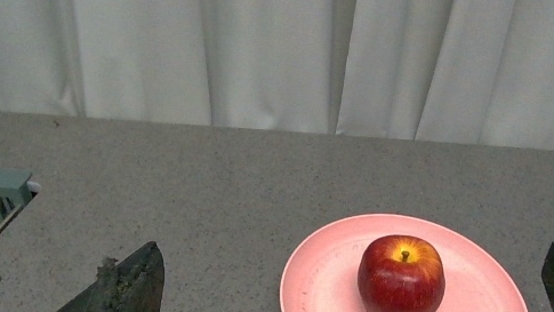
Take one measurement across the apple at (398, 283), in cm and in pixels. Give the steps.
Actual span ~ 7.4 cm
Edge pixels: (358, 283), (444, 283)
Span in pixels = 444 - 358 = 86 px
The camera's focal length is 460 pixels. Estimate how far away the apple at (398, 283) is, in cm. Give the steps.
Distance from the camera = focal length * actual span / span in pixels = 460 * 7.4 / 86 = 39.6 cm
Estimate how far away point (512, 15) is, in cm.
62.3
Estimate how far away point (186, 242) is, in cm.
50.7
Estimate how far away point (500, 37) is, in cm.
62.3
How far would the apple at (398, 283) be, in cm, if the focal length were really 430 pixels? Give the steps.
Distance from the camera = focal length * actual span / span in pixels = 430 * 7.4 / 86 = 37.0 cm
